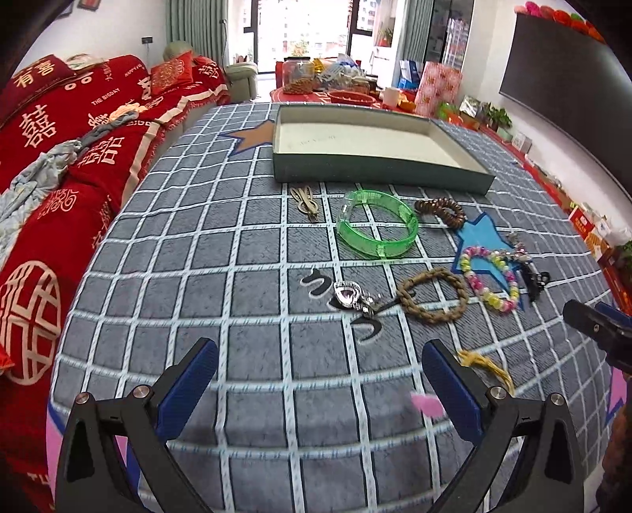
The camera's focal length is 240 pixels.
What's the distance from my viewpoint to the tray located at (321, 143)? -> The tray located at (321, 143) appears at a camera distance of 309 mm.
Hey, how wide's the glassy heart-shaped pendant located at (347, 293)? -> From the image, the width of the glassy heart-shaped pendant located at (347, 293) is estimated at 18 mm.
